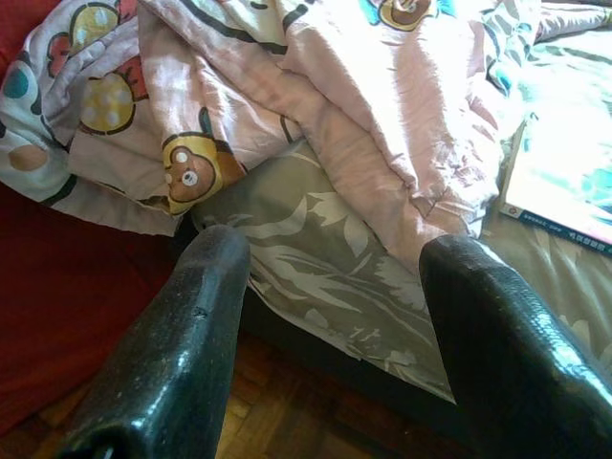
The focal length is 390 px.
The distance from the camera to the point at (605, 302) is 33.4 centimetres.
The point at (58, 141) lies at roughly 42.2 centimetres from the camera.
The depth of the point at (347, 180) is 37.3 centimetres.
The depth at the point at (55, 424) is 62.4 centimetres.
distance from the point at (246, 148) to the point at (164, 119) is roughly 8.0 centimetres
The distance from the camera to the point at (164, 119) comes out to 36.4 centimetres.
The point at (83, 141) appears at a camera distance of 39.5 centimetres.
